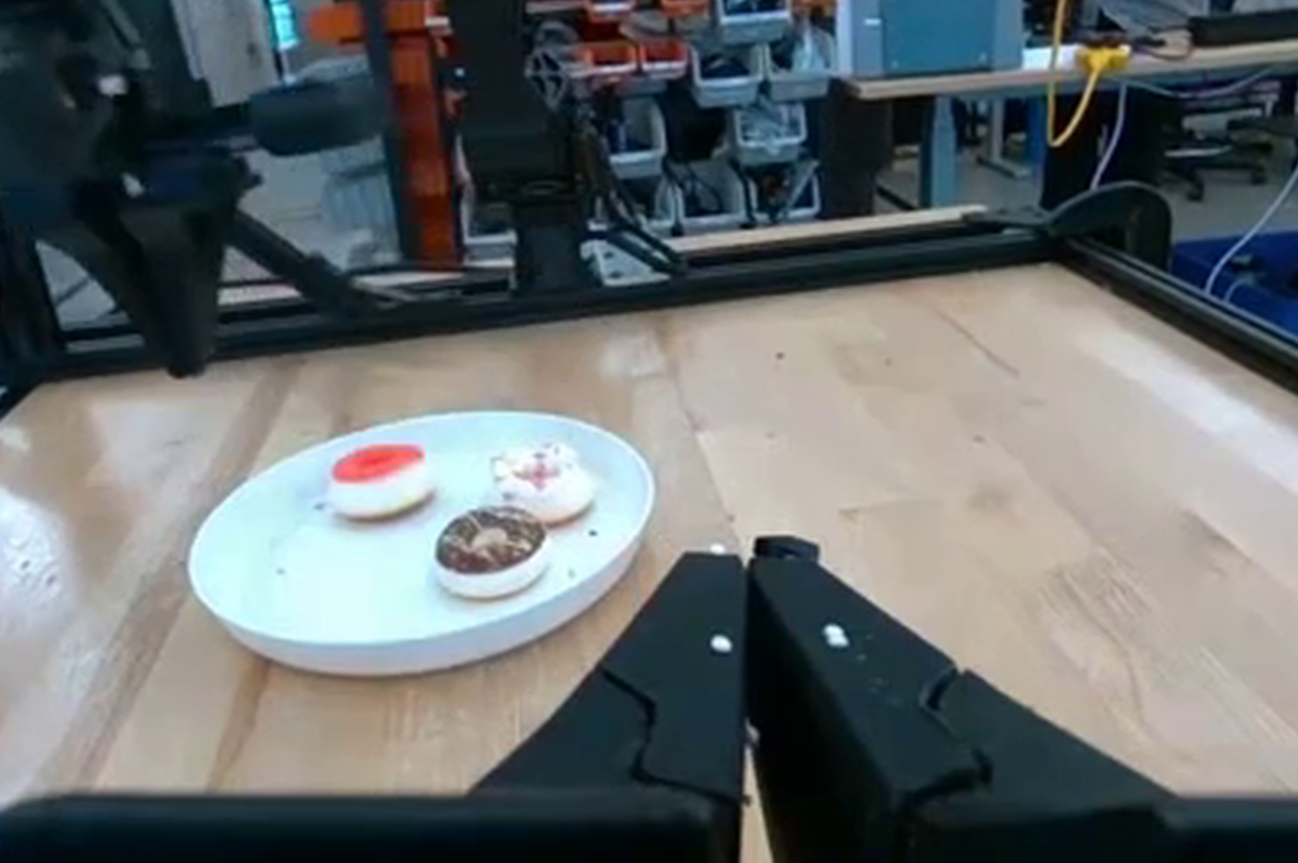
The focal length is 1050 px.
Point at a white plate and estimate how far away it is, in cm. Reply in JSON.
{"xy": [313, 582], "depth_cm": 44.1}
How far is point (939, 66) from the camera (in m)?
2.275
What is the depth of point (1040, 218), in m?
0.781
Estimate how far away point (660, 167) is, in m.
2.318
